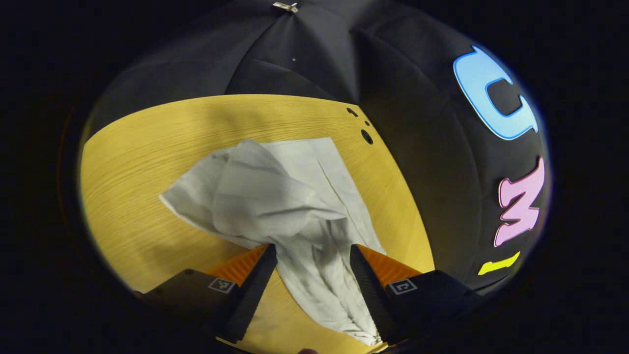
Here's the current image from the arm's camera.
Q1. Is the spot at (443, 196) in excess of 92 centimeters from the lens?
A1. no

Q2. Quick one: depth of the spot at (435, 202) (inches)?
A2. 16 inches

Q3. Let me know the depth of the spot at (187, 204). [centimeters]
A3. 10 centimeters

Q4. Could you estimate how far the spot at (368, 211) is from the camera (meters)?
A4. 0.27 meters

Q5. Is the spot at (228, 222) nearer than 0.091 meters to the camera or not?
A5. no

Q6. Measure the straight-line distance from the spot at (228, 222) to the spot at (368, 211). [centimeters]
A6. 23 centimeters

